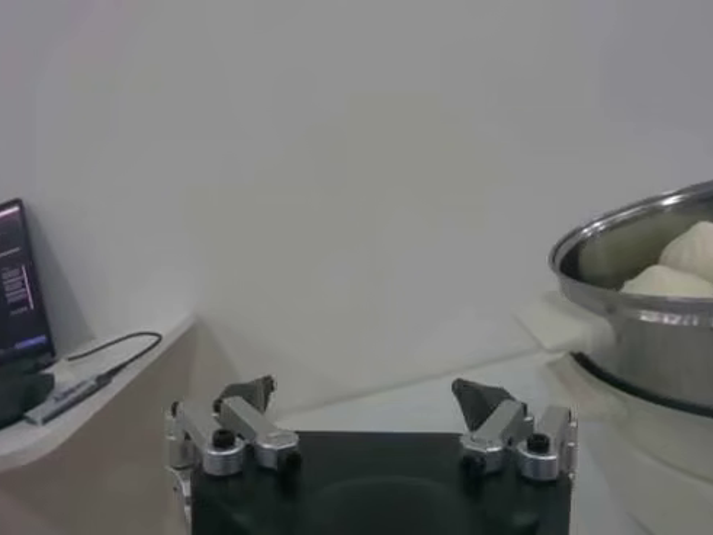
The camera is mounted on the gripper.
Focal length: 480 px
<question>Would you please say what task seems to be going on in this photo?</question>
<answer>The robot gripper seems to be working near a steamer pot that holds pale, bun-like food, though the exact task isn't clear.</answer>
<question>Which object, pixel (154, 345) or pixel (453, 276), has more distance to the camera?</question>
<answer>pixel (453, 276)</answer>
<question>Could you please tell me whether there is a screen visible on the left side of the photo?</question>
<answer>Yes, part of a dark screen is visible at the left edge.</answer>
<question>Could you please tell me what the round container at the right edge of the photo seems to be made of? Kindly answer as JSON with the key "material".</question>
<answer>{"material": "metal"}</answer>
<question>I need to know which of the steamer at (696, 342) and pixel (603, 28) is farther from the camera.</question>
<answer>pixel (603, 28)</answer>
